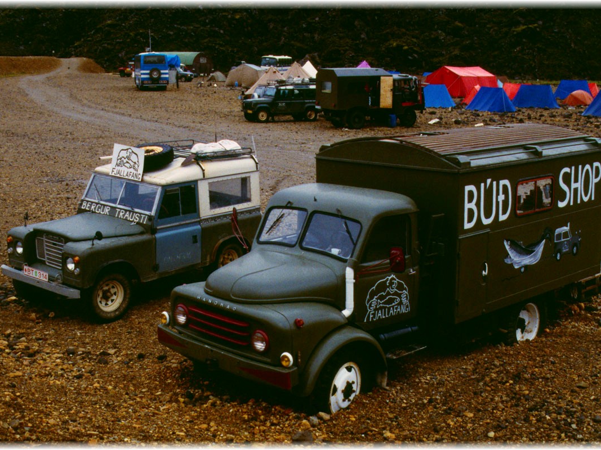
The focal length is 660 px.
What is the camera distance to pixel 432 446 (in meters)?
5.73

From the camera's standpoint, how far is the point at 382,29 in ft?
231

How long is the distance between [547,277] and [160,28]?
234ft

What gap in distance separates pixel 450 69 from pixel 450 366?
39.9 m

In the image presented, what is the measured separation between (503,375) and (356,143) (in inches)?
124

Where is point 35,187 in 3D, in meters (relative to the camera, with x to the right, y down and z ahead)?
(-7.07, -1.01, 17.53)

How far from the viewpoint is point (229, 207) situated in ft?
33.4

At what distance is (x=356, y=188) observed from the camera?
746 centimetres

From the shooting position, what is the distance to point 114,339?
27.5 ft

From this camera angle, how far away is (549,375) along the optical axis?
7.22m

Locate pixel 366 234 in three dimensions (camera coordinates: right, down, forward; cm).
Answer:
(68, 10, 665)

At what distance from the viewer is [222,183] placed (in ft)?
33.0

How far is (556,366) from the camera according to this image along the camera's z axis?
748cm

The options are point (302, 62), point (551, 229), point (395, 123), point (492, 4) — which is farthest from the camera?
point (492, 4)

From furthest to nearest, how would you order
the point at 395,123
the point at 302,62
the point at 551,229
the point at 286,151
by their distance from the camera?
the point at 302,62 → the point at 395,123 → the point at 286,151 → the point at 551,229

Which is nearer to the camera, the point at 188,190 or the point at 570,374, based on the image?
the point at 570,374

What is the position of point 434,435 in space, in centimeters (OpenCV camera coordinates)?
(122, 191, 595)

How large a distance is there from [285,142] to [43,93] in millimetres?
23839

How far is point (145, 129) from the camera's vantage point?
27.9 m

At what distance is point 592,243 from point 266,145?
1647 centimetres

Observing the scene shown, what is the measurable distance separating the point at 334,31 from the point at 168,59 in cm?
2783

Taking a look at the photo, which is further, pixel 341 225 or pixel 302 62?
pixel 302 62

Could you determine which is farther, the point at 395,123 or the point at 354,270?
the point at 395,123
